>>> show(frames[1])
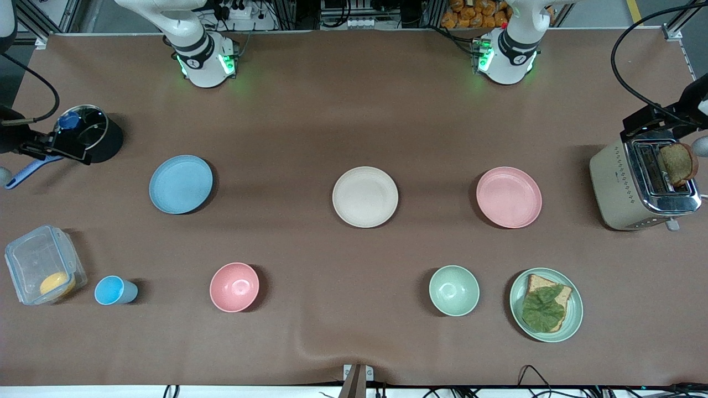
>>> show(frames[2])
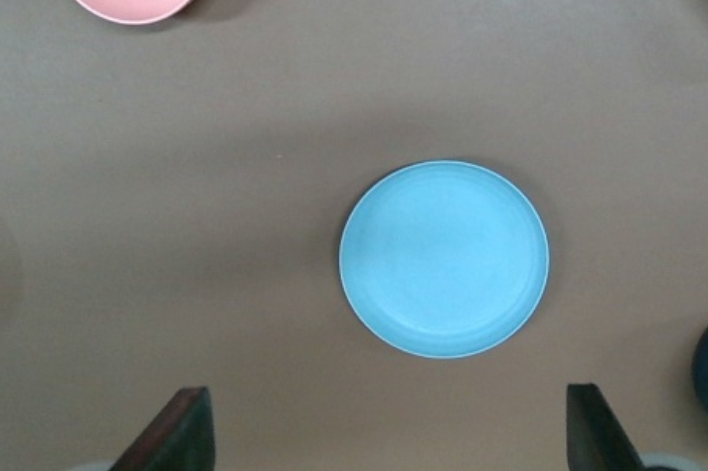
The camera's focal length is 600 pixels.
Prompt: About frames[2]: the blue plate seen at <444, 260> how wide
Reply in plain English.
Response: About 8.1 inches across.

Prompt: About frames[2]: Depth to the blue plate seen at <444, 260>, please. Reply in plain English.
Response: Its depth is about 23.4 inches.

